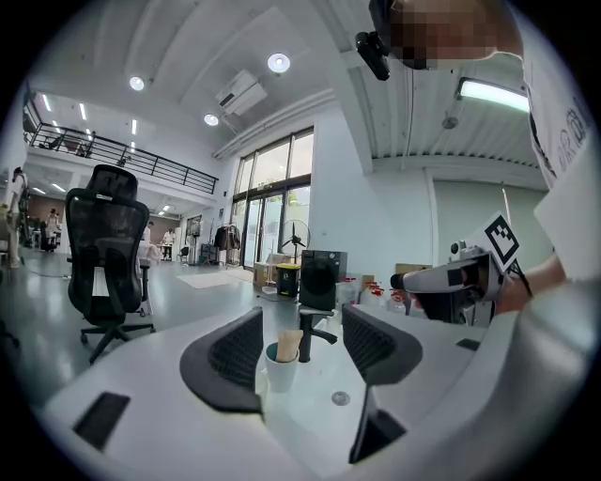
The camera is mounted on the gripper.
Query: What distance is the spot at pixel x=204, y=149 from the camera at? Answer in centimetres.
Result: 459.9cm.
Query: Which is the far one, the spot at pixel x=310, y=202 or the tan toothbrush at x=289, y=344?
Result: The spot at pixel x=310, y=202.
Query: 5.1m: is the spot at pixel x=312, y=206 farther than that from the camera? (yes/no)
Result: No.
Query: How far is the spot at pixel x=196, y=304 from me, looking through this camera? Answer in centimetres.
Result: 146.0cm.
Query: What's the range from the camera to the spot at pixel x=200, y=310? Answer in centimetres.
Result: 135.4cm.
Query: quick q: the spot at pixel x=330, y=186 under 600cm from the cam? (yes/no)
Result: Yes.
